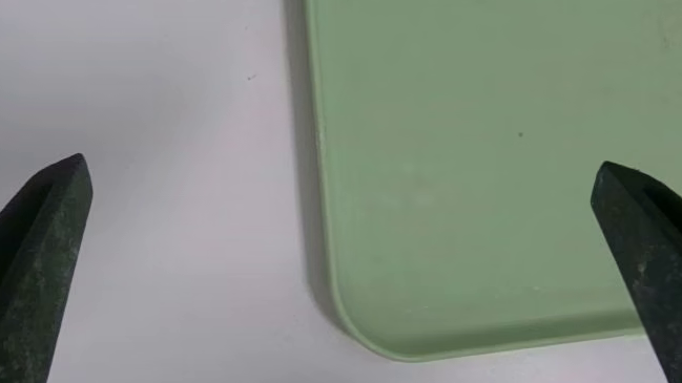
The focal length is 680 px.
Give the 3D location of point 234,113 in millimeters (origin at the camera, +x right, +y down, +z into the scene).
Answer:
(-43, -31, 268)

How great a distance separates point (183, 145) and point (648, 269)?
19.1 cm

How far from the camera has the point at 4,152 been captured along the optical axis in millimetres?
249

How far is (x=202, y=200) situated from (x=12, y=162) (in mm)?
74

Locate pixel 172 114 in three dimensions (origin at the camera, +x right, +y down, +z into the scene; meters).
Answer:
(-0.066, -0.030, 0.263)

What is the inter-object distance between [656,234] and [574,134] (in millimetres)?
196

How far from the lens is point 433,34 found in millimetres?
284

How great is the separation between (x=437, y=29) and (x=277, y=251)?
0.112 m

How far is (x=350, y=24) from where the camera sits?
27.7 cm

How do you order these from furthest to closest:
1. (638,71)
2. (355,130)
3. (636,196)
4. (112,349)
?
1. (638,71)
2. (355,130)
3. (112,349)
4. (636,196)

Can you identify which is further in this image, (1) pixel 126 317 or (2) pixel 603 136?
(2) pixel 603 136

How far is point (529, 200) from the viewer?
28.9cm

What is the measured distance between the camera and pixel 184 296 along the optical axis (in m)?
0.261

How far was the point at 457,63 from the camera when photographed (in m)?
0.285

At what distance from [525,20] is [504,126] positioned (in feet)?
0.151

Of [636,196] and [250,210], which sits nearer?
[636,196]

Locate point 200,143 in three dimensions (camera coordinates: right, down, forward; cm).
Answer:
(-5.6, -1.9, 26.4)

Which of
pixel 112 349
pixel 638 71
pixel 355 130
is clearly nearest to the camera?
pixel 112 349

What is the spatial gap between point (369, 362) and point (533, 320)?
2.80 inches

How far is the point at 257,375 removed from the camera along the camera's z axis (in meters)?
0.266

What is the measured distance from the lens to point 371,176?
27.6 centimetres

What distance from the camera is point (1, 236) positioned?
94 millimetres

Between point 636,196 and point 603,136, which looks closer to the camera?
point 636,196
